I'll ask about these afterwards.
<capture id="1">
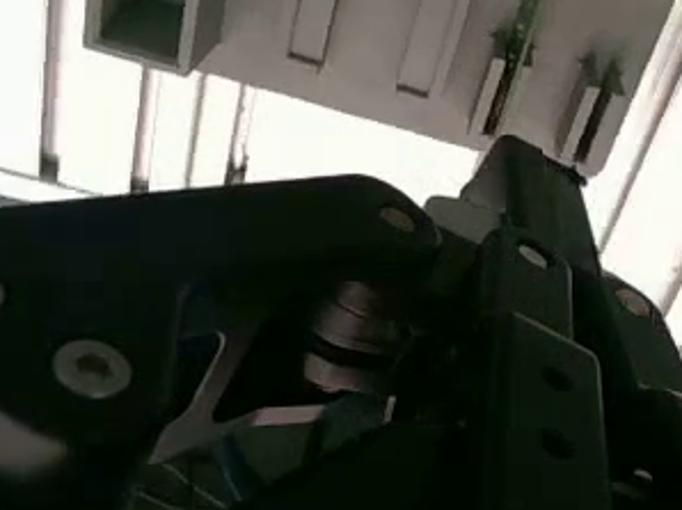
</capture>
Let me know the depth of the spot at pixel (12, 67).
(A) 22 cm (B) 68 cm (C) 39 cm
(C)
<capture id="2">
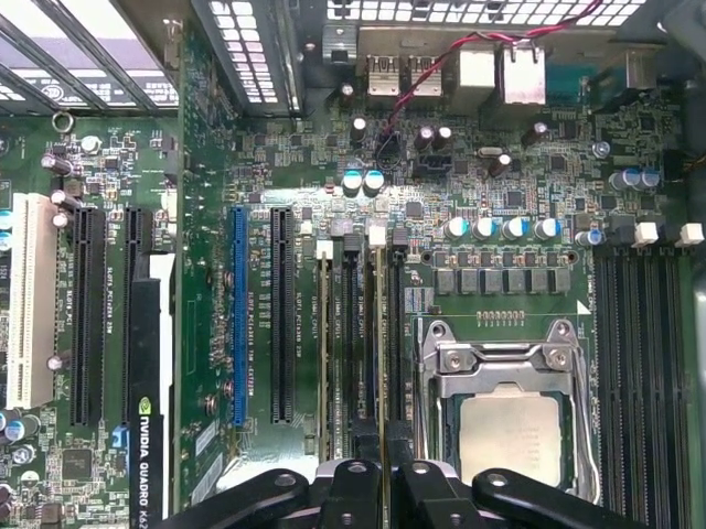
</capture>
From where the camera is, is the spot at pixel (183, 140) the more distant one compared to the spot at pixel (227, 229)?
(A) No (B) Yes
(A)
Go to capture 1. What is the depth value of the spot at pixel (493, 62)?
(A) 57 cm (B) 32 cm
(B)
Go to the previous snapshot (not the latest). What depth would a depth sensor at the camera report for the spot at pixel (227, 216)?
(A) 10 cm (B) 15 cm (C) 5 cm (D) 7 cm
(A)
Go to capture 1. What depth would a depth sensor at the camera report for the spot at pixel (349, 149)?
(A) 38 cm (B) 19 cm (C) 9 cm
(A)
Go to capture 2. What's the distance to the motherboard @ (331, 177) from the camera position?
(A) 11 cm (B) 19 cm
(B)
